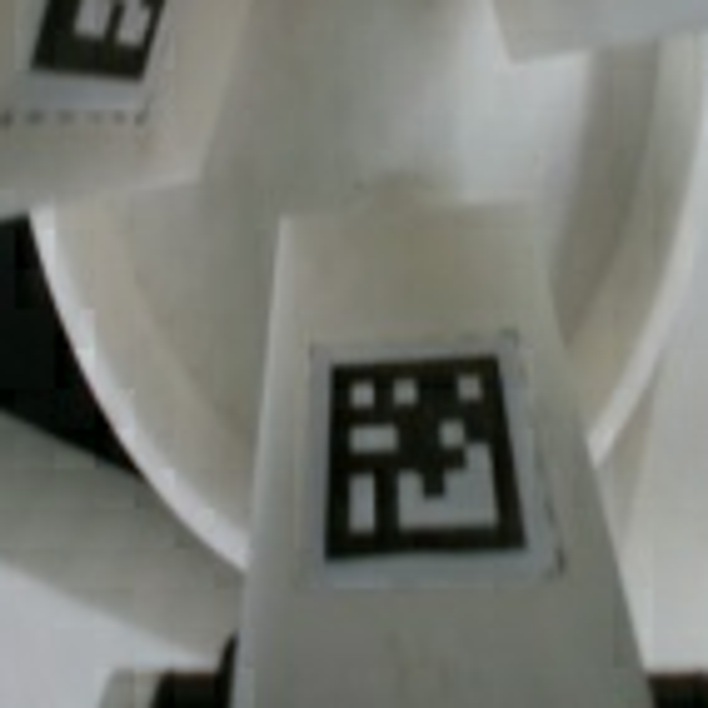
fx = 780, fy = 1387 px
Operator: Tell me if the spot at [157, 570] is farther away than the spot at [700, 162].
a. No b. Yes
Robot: b
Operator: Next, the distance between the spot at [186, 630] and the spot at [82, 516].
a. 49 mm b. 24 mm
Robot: b
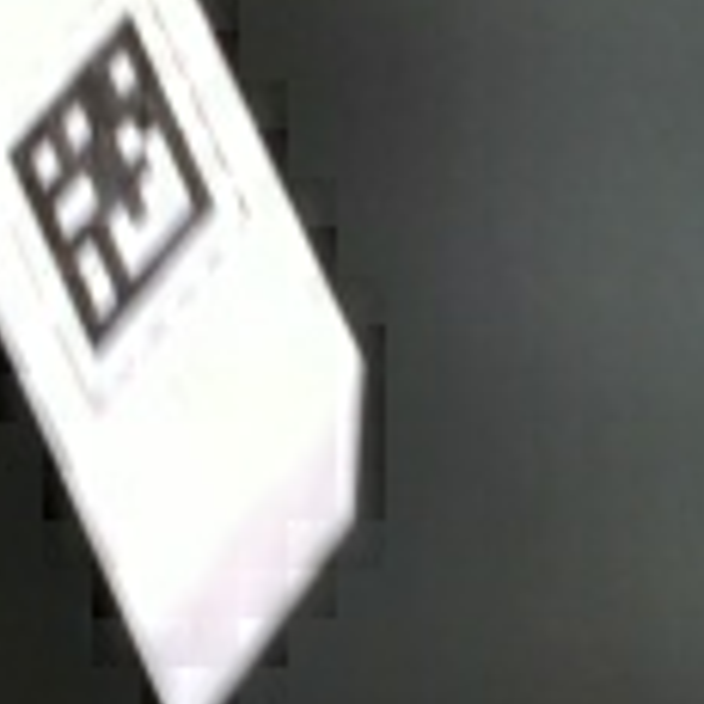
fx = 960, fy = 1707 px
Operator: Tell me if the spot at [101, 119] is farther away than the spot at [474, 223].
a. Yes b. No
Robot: b
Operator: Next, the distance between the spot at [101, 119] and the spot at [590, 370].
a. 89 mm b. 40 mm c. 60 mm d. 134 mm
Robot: a
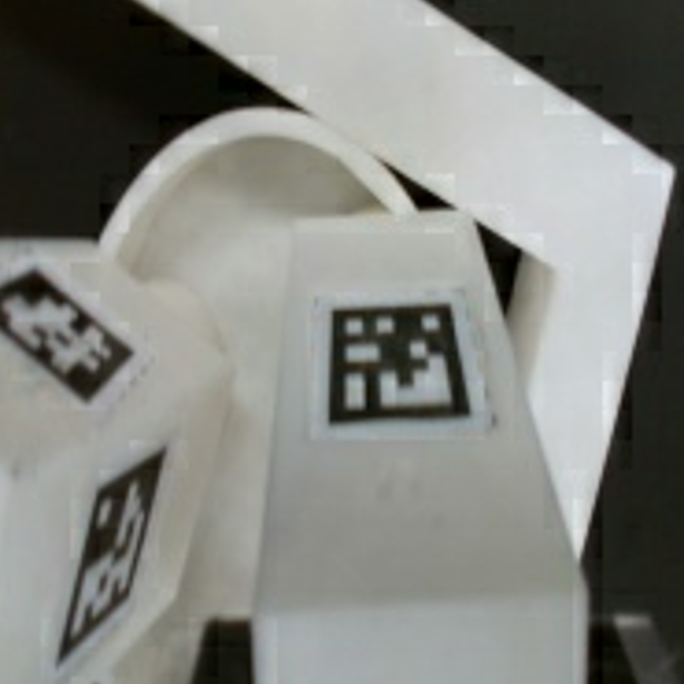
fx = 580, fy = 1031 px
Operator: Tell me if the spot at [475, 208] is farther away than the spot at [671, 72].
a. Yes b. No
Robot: b
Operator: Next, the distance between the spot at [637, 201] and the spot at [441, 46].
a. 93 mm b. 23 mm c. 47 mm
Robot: c
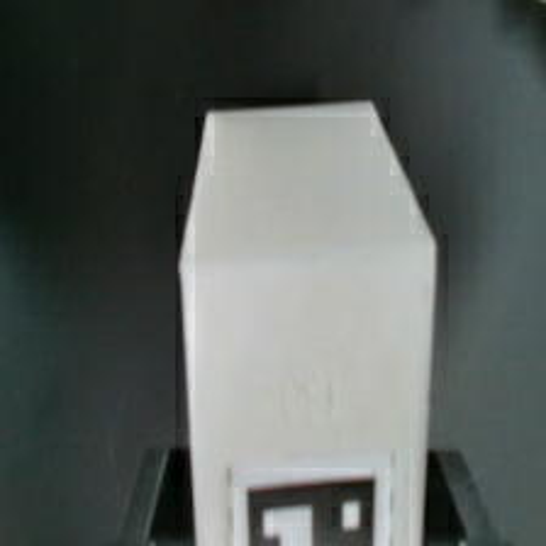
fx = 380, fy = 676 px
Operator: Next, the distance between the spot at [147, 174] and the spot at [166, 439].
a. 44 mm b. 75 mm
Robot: a
